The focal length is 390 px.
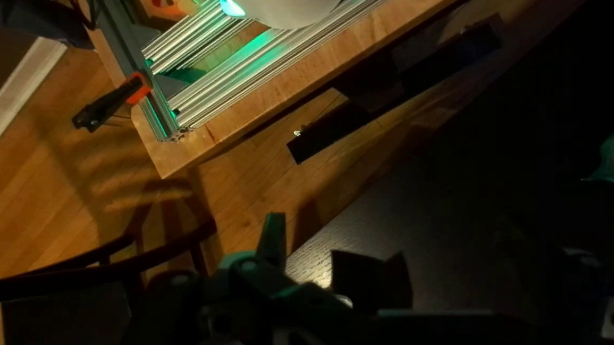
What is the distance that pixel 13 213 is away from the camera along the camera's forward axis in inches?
67.56

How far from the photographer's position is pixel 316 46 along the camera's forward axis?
46.6 centimetres

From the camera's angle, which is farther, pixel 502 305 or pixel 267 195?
pixel 267 195

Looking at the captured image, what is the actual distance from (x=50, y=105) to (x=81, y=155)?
0.26 metres

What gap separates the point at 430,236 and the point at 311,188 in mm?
832

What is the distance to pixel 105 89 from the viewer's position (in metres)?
1.52

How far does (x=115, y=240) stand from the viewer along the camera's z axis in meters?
1.44

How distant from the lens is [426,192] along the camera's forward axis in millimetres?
428

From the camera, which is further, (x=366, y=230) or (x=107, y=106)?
(x=107, y=106)

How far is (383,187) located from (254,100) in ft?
0.64

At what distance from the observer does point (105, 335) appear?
3.193 feet

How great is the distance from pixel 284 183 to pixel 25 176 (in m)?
1.18

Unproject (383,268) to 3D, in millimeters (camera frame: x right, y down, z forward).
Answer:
(88, 112, 448)

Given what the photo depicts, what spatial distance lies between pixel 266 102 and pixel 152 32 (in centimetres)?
17.0

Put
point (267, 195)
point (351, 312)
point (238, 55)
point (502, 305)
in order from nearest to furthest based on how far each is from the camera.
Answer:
point (351, 312), point (502, 305), point (238, 55), point (267, 195)

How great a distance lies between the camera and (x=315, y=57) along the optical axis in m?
0.47

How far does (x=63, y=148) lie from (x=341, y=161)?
1.15 metres

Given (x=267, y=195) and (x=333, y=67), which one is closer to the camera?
(x=333, y=67)

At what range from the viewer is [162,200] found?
144.7 cm

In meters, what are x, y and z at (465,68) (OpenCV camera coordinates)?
(0.444, -0.291, 1.079)

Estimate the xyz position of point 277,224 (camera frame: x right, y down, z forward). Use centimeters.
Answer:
(-1.1, 2.0, 14.6)

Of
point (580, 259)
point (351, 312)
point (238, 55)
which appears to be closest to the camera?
point (351, 312)

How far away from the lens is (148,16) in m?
0.51
